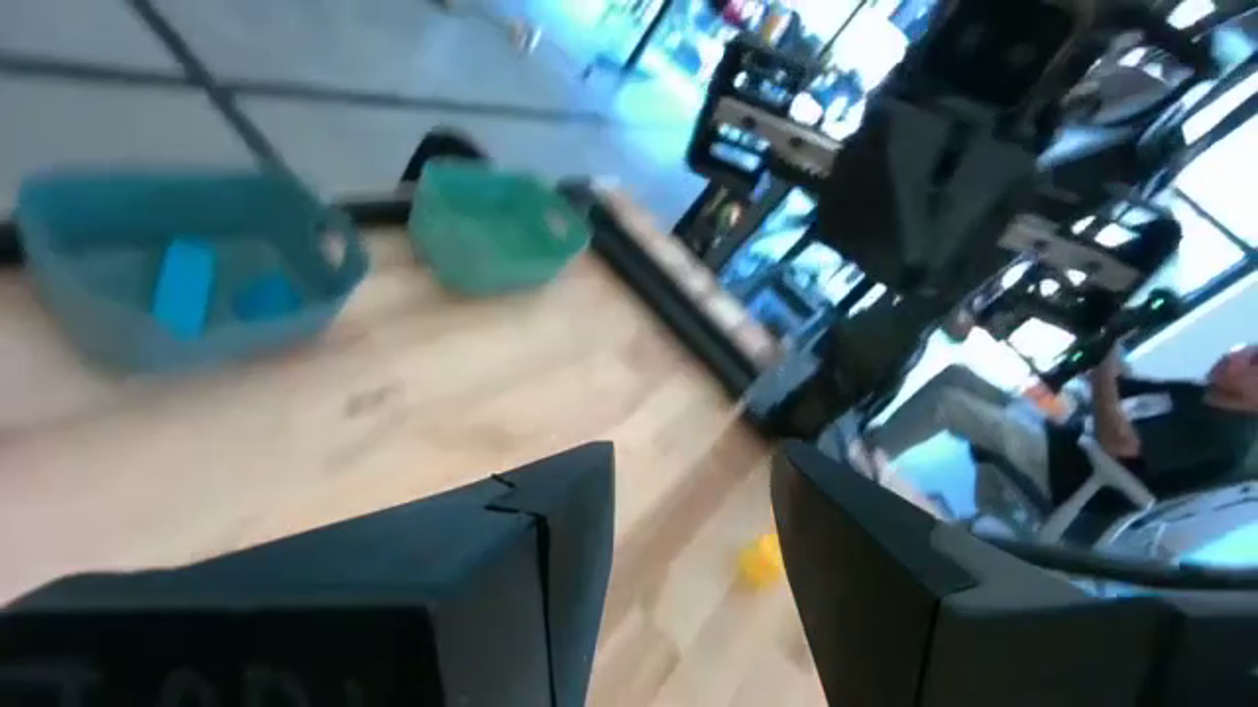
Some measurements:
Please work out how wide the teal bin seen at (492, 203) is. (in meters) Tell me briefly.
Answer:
The teal bin seen at (492, 203) has a width of 0.157 m.
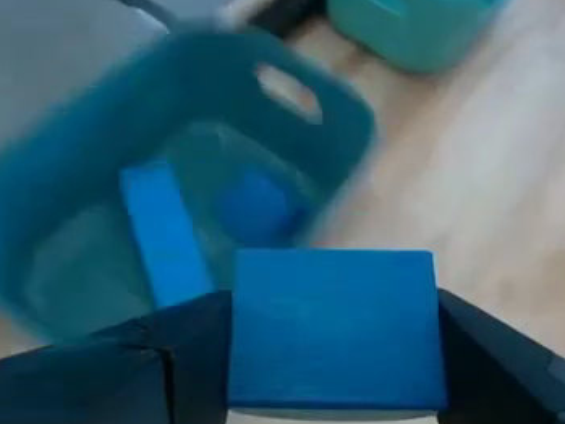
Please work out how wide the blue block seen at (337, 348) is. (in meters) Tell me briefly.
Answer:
The blue block seen at (337, 348) has a width of 0.037 m.
